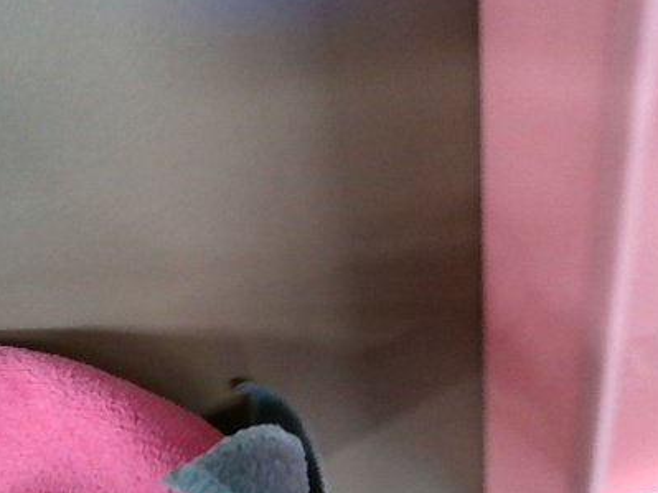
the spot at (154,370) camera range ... 0.241 metres
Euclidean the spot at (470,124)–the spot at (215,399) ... 0.142 metres
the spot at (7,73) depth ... 0.192 metres
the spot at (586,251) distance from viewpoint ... 0.150 metres
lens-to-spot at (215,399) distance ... 0.251 metres
